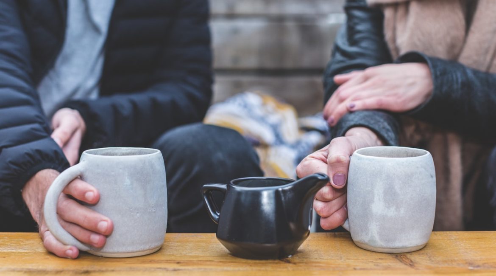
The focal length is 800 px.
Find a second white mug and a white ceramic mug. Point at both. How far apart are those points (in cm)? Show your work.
Second white mug: pixel (391, 198), depth ≈ 78.0 cm
White ceramic mug: pixel (119, 199), depth ≈ 76.6 cm
Offset in the image plane ≈ 26.4 cm
Depth offset = 78.0 - 76.6 = 1.4 cm
Straight-line distance = √(offset in the image plane² + depth offset²) = √(26.4² + 1.4²) = 26.4 cm
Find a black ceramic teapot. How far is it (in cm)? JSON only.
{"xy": [264, 214], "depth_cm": 74.3}
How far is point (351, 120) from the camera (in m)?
1.070
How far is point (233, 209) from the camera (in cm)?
75.6
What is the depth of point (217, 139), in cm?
114.6
